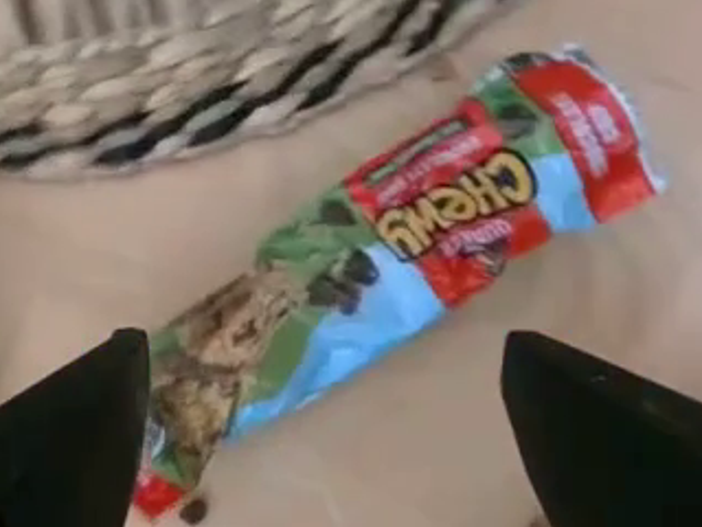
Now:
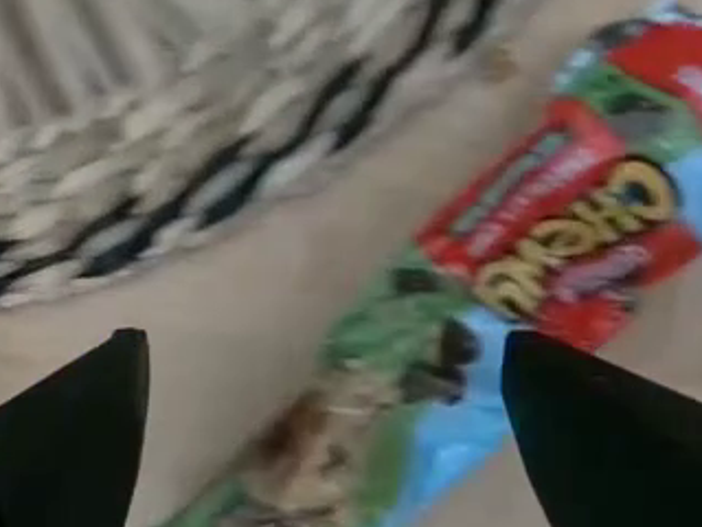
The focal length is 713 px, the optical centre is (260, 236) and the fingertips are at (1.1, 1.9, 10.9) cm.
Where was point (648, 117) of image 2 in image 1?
[524, 123]
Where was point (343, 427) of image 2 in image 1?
[259, 310]
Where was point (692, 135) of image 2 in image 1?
[551, 142]
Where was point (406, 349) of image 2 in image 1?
[318, 263]
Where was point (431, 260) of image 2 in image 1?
[349, 198]
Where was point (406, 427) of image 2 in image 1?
[311, 325]
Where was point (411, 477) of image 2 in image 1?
[307, 366]
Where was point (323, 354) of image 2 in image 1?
[259, 253]
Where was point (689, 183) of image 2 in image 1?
[545, 178]
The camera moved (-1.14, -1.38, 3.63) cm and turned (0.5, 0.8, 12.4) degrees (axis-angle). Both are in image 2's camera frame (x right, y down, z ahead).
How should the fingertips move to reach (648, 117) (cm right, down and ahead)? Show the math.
Match in image 1: (524, 123)
Lens distortion: small
Corrected for the turn = (524, 123) rotated by (-0.5, -0.8, -12.4) degrees = (483, 77)
Shift in x = 483 − 648 = -165 px
Pixels from centre = 483 − 260 = 223 px
Depth = (focal length × move right − pixels from centre × move ahead) ÷ shift = (713 × (-1.14) − 223 × 3.63) ÷ (-165) = (-812.82 − 809.49) ÷ (-165) = -1622.31 ÷ (-165) = 9.8 cm
Right of the camera = (x − centre x) × depth ÷ focal length = (648 − 260) × 9.8 ÷ 713 = 5.3 cm
Down from the camera = (y − centre y) × depth ÷ focal length = (117 − 236) × 9.8 ÷ 713 = -1.6 cm
From the fingertips = (right, down, depth) − fingertips = (5.3, -1.6, 9.8) − (1.1, 1.9, 10.9) = (4.2, -3.5, -1.1) cm
If I closed now, would that point be between the fingertips? no
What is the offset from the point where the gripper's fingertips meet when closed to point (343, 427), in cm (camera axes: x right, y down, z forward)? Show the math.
Match in image 1: (259, 310)
Lens distortion: small
Corrected for the turn = (259, 310) rotated by (-0.5, -0.8, -12.4) degrees = (266, 316)
Shift in y = 316 − 427 = -111 px
Pixels from centre = 316 − 236 = 80 px
Depth = (focal length × move down − pixels from centre × move ahead) ÷ shift = (713 × (-1.38) − 80 × 3.63) ÷ (-111) = (-983.94 − 290.4) ÷ (-111) = -1274.34 ÷ (-111) = 11.5 cm
Right of the camera = (x − centre x) × depth ÷ focal length = (343 − 260) × 11.5 ÷ 713 = 1.3 cm
Down from the camera = (y − centre y) × depth ÷ focal length = (427 − 236) × 11.5 ÷ 713 = 3.1 cm
From the fingertips = (right, down, depth) − fingertips = (1.3, 3.1, 11.5) − (1.1, 1.9, 10.9) = (0.2, 1.2, 0.6) cm
If I closed now, would that point be between the fingertips? maybe
